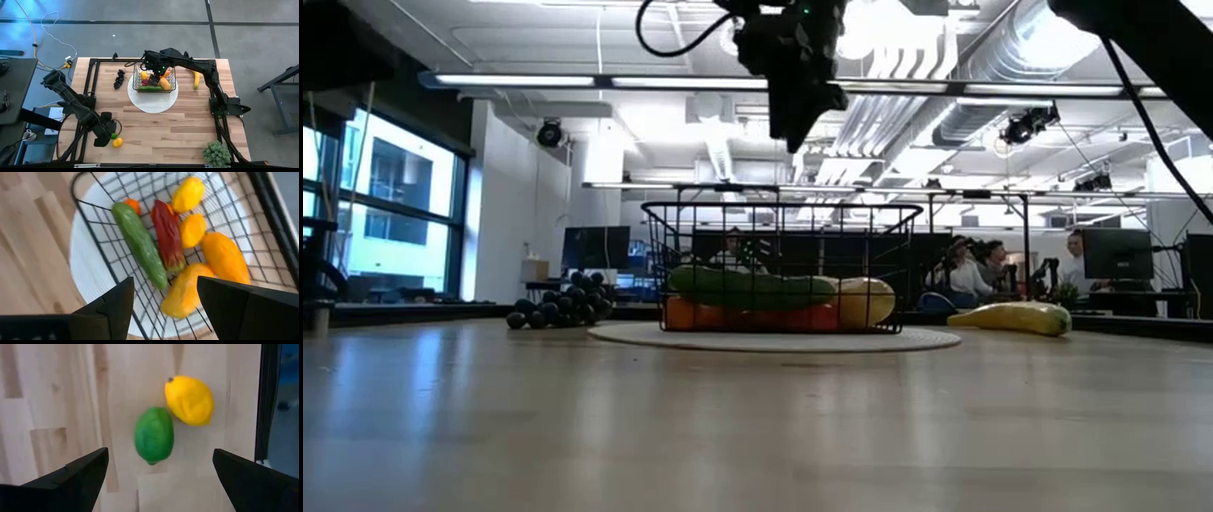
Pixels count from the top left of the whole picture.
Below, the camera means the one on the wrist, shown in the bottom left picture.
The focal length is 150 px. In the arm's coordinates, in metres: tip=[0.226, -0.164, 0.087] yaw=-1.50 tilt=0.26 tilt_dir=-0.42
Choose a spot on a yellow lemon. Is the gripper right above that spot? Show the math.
Yellow lemon: at (190, 399)
Going straight down, the gripper lands at: (154, 441)
Gap right in the picture ≈ 0.039 m
Gap up in the picture ≈ 0.043 m
Picture right, in the arm's axes = (cos(yaw), sin(yaw)) = (cos(-1.50), sin(-1.50)) = (0.071, -0.997)
Picture up, in the arm's axes = (-sin(yaw), cos(yaw)) = (0.997, 0.071)
Move = gap right * picture right + gap up * picture up = 0.039 * (0.071, -0.997) + 0.043 * (0.997, 0.071) = (0.046, -0.036) m
Goal = tip + move = (0.226, -0.164) + (0.046, -0.036) = (0.272, -0.200) m
Length of the move = sqrt(0.046^2 + (-0.036)^2) = 0.058 m
Lined up (within 0.02 m)? 0.058 >= 0.02, so no
